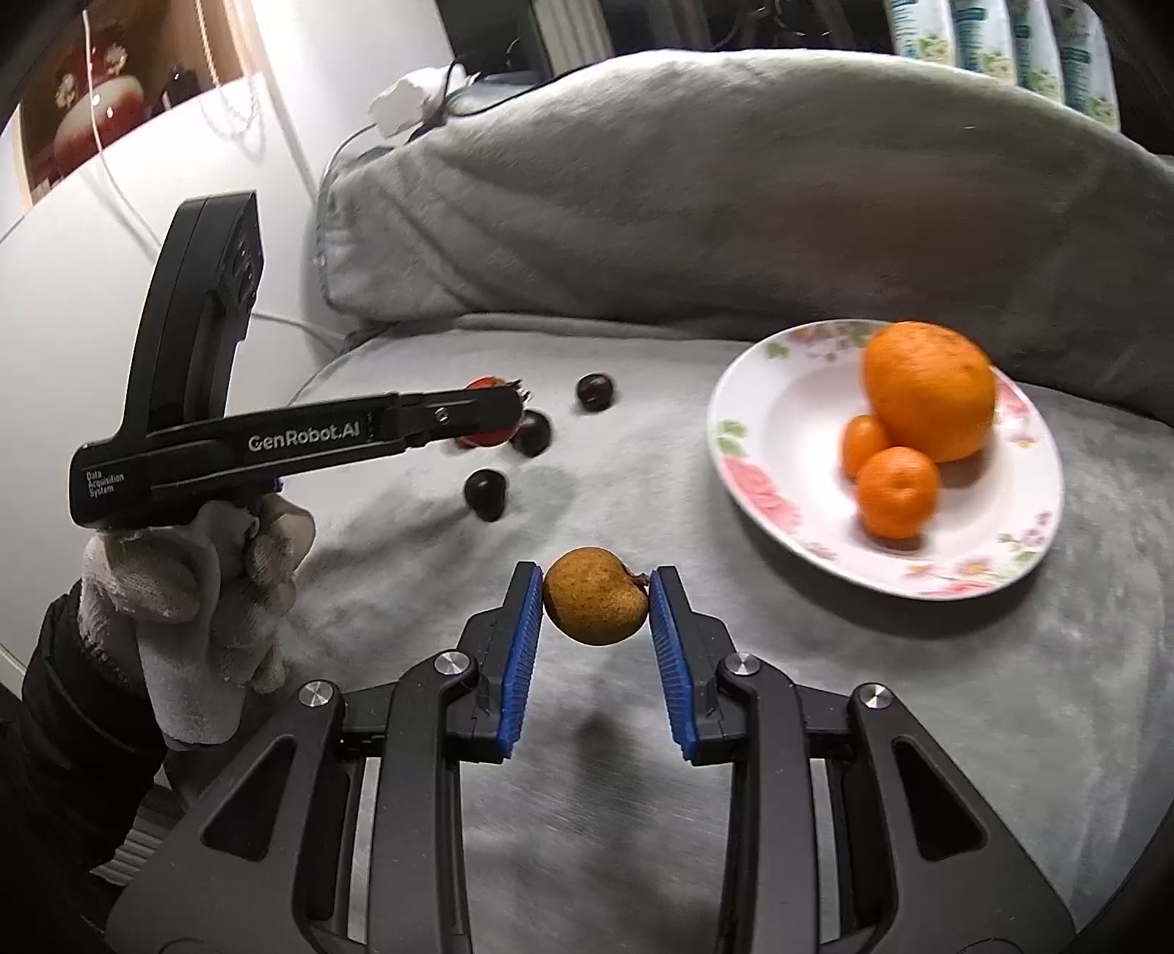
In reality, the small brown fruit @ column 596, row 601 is 3 cm wide.
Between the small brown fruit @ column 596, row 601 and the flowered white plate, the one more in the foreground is the small brown fruit.
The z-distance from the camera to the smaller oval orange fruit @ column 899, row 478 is 14 cm.
